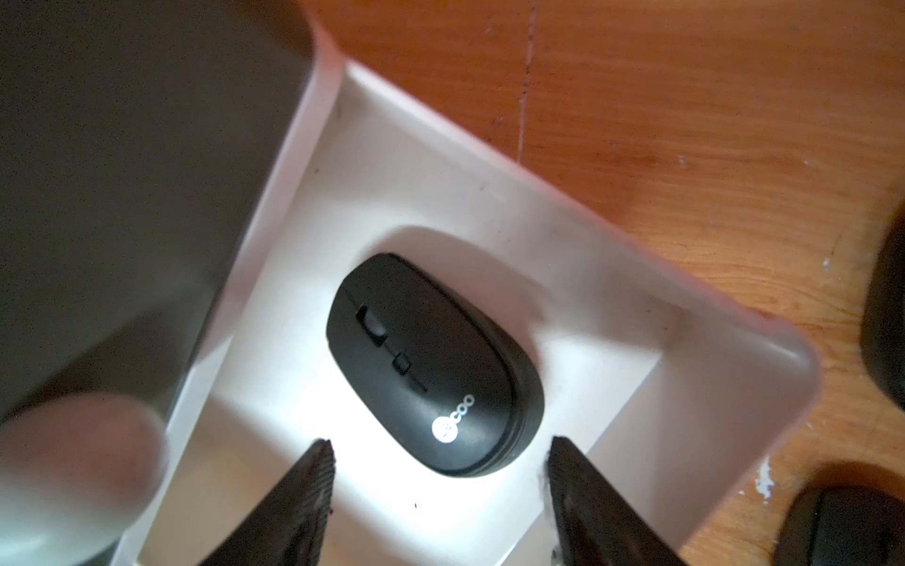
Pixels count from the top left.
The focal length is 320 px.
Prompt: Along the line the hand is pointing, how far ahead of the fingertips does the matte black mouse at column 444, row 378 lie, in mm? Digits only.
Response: 26

